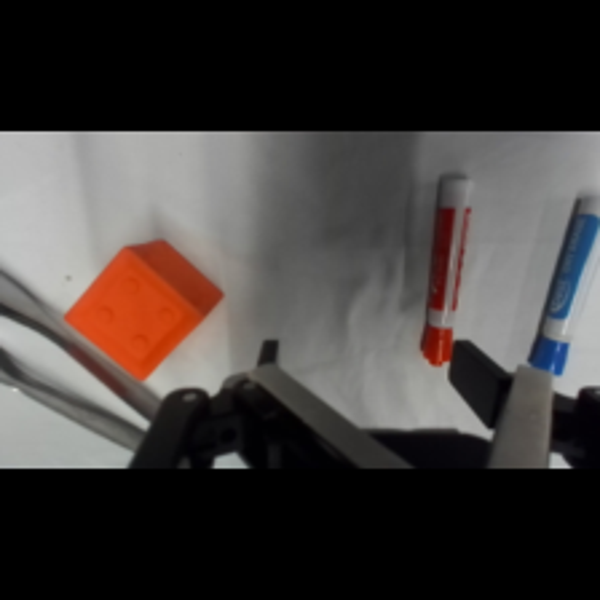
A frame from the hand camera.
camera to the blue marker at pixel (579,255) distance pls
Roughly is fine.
22 centimeters
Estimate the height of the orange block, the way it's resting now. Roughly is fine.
5 centimeters
